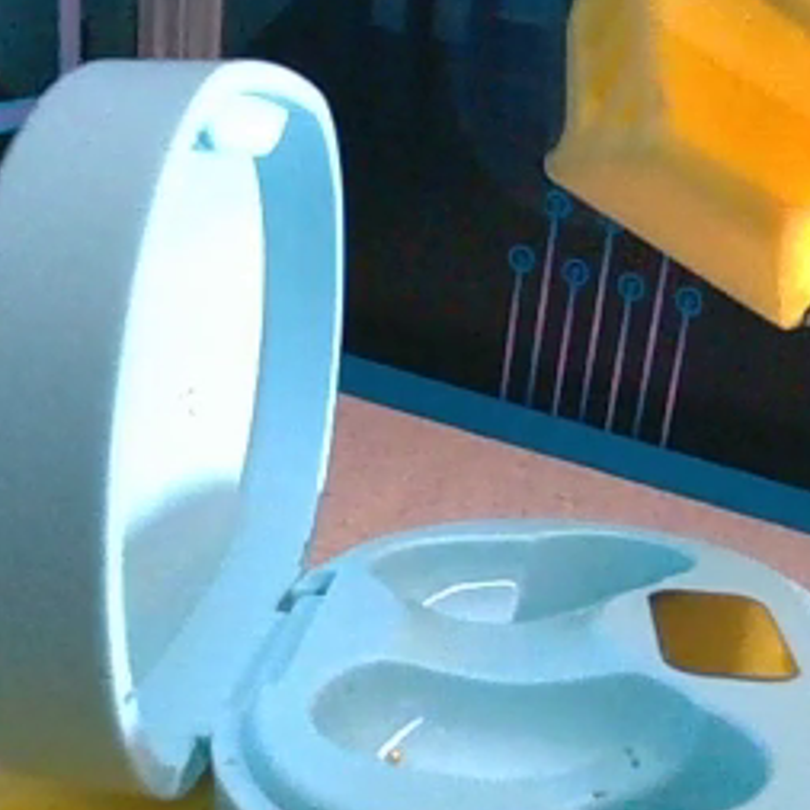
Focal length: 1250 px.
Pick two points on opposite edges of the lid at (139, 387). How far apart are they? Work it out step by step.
Physical span ≈ 3.6 cm
Endpoints: (83, 782), (186, 62)
Span in the image = sqrt((186 - 83)^2 + (782 - 62)^2) = 727 px
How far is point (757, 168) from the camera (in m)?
0.107
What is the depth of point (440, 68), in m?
0.761
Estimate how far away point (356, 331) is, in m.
0.839
